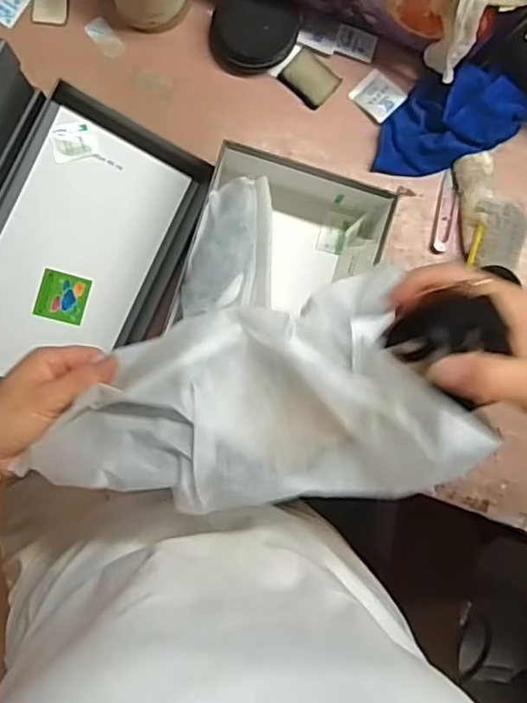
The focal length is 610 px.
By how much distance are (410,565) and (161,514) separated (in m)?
0.794

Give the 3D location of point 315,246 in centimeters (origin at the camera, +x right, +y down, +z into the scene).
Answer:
(5.3, -11.8, 66.0)

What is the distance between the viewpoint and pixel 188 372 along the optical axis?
37.3 cm

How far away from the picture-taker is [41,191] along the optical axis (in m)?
0.575

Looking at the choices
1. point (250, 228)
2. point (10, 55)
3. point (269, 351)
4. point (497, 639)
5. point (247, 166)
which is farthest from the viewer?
point (497, 639)

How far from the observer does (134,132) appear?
60.2 centimetres

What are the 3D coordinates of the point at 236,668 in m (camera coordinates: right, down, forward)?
(-0.014, 0.145, 0.298)

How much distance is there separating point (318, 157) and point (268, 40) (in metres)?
0.136

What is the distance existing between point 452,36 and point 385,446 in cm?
42.0

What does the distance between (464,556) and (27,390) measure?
88.5cm

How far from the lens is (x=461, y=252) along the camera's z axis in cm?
66.7

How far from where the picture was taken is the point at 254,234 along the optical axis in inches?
22.79

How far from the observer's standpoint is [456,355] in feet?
1.107

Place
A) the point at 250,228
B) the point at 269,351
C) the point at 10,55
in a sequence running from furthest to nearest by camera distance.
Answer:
the point at 250,228 → the point at 10,55 → the point at 269,351

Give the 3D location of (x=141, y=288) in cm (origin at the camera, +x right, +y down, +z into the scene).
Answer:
(-13.3, -7.1, 64.2)

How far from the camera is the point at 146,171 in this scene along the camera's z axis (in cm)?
62.0

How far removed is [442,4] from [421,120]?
12.0 centimetres

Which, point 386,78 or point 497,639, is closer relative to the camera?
point 386,78

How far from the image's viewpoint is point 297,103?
2.159 ft

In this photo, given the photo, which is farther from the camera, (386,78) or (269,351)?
(386,78)

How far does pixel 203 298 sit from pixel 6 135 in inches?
9.45

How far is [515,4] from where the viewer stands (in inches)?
21.02
